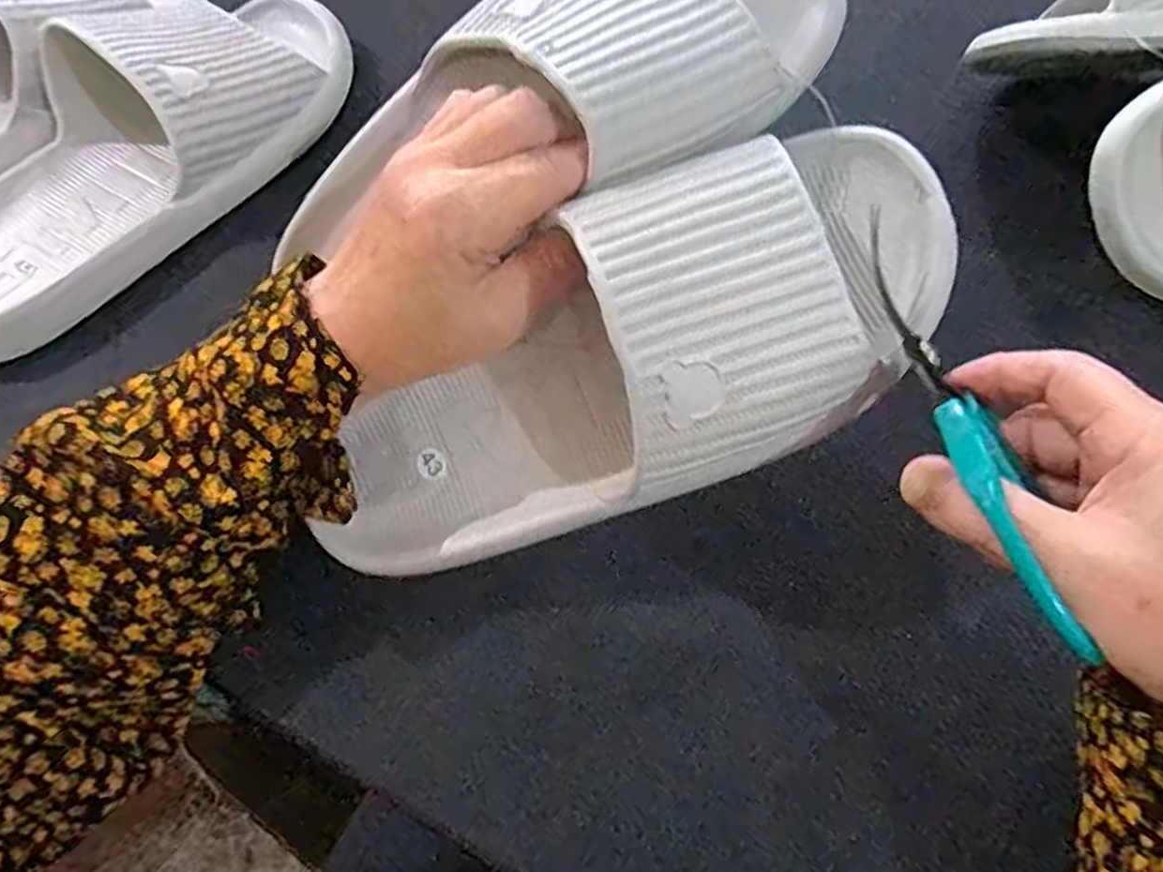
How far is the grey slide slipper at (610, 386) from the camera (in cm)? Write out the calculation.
Edges: (344, 443), (957, 235)
Actual size across the view ≈ 23.4 cm
Size in pixels = sqrt((957 - 344)^2 + (443 - 235)^2) = 647 px
Focal length ≈ 720 px
Distance = focal length * actual size / size in pixels = 720 * 23.4 / 647 = 26.0 cm
